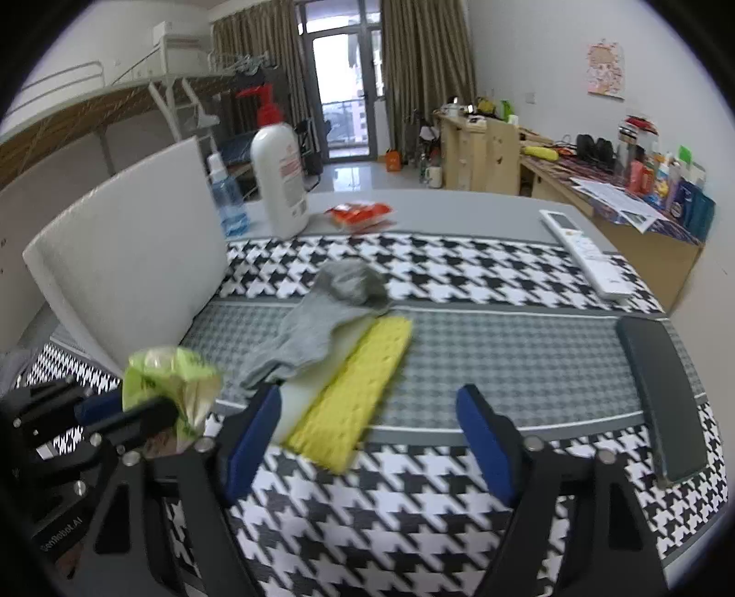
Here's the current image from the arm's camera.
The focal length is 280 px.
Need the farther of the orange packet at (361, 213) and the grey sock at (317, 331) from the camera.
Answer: orange packet
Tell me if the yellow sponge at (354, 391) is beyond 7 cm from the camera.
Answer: Yep
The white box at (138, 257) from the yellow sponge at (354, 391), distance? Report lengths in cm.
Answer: 19.4
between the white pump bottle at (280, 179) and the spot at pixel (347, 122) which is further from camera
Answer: spot at pixel (347, 122)
